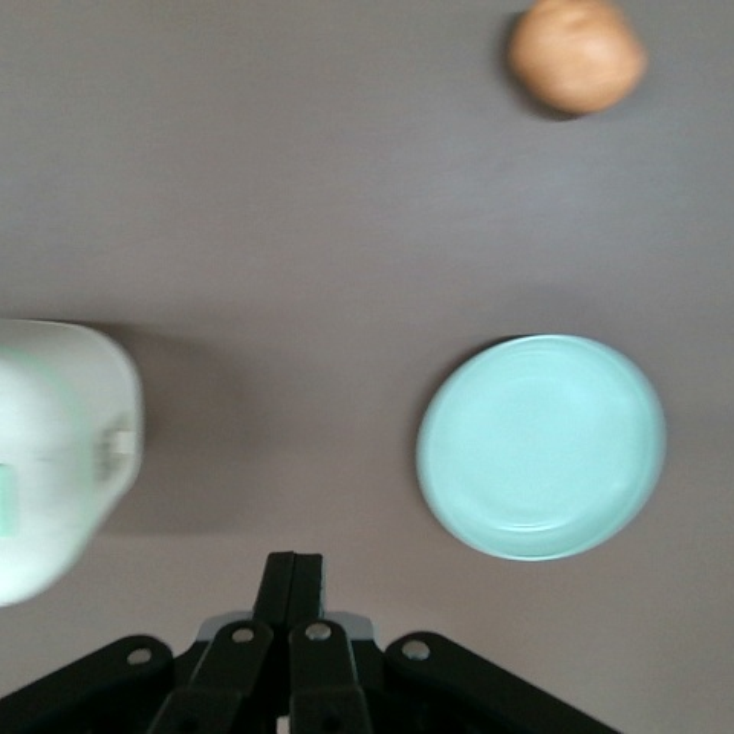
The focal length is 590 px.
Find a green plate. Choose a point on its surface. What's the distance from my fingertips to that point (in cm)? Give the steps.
Where the fingertips would meet: pixel (300, 570), depth ≈ 15.5 cm
Green plate: pixel (542, 436), depth ≈ 50.6 cm
Ahead = object depth − fingertip depth = 50.6 − 15.5 = 35.1 cm
Right of the fingertips ≈ 18.6 cm
Down from the fingertips ≈ 0.6 cm
Distance = √(ahead² + right² + down²) = √(35.1² + 18.6² + 0.6²) = 39.7 cm
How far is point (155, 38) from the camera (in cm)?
44.7
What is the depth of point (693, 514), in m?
0.529
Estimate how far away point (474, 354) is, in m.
0.498
